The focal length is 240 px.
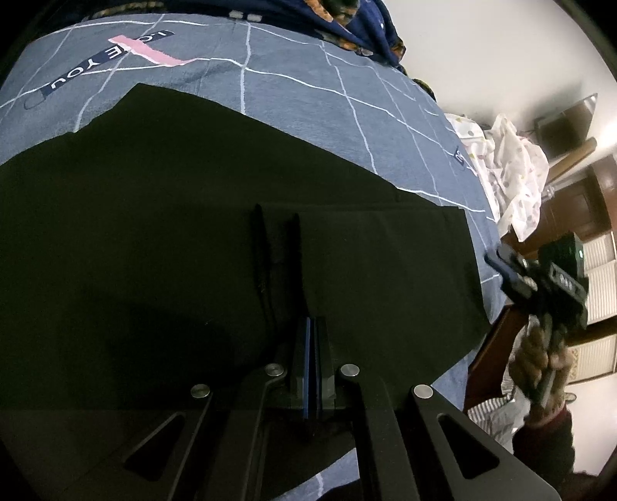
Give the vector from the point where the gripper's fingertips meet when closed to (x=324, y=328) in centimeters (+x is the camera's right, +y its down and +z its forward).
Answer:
(0.7, -0.3, -2.3)

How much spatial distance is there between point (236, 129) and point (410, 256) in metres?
0.159

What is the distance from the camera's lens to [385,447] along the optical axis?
0.042m

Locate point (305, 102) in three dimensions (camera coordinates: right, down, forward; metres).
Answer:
(-0.004, -0.148, 0.185)

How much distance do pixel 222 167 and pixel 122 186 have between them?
0.187 feet

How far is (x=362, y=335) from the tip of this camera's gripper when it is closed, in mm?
36

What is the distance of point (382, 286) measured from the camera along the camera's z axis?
0.511ft

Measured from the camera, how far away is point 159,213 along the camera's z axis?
0.313 ft

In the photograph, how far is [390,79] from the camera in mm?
347

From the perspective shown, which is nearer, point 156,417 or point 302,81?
point 156,417

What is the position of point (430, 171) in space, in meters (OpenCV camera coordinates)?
(0.168, -0.125, 0.284)

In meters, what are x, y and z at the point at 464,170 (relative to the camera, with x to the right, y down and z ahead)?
(0.332, -0.195, 0.402)

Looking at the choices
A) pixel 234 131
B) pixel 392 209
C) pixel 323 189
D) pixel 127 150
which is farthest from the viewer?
pixel 392 209

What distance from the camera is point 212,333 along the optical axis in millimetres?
99

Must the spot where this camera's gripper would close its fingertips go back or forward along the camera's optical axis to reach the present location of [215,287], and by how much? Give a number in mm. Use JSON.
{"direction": "back", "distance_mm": 26}

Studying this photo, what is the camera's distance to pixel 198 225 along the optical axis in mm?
105

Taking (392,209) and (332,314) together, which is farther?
(392,209)

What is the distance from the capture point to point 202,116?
0.363 ft

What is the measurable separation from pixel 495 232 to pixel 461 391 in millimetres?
408

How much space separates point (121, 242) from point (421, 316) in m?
0.206

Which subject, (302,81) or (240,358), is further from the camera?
(302,81)

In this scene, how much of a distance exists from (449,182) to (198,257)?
37.0cm

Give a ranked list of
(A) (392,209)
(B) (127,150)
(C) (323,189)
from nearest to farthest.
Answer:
(B) (127,150)
(C) (323,189)
(A) (392,209)

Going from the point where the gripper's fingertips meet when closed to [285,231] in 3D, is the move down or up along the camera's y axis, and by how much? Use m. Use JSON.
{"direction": "up", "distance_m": 0.051}

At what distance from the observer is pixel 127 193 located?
0.285ft

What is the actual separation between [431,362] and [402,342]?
4.9 cm

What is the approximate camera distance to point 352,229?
15.0 cm
